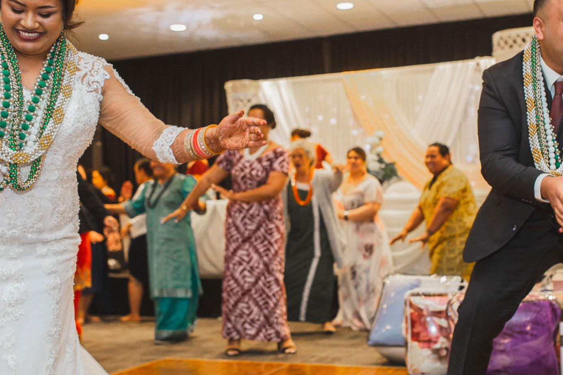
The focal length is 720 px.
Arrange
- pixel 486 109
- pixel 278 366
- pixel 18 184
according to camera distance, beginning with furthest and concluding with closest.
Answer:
pixel 278 366 > pixel 486 109 > pixel 18 184

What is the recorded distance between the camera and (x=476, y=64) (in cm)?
852

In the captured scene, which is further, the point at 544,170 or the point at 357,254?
the point at 357,254

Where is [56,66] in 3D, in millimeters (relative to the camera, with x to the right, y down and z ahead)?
(-584, -314, 1902)

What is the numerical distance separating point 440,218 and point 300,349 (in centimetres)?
130

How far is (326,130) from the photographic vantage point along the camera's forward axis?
980cm

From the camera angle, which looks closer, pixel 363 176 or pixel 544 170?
pixel 544 170

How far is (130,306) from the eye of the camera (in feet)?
22.9

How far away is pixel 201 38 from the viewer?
10088 mm

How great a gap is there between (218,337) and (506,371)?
2.93 metres

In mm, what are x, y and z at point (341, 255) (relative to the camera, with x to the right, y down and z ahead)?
(487, 550, 5732)

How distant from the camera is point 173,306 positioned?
562 centimetres

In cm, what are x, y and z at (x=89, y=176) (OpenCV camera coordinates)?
(-192, -11, 730)

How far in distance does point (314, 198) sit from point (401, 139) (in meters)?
3.66

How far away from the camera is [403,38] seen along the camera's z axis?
31.4 feet

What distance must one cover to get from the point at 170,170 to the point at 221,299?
1.90m

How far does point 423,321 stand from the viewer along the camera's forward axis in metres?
3.56

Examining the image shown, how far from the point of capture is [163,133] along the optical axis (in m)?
1.94

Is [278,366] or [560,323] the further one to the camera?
[278,366]

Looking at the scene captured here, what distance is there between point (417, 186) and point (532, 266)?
22.0ft

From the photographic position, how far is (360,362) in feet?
14.0

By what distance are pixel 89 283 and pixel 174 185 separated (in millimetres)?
1163

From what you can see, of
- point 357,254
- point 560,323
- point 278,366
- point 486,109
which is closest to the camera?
point 486,109
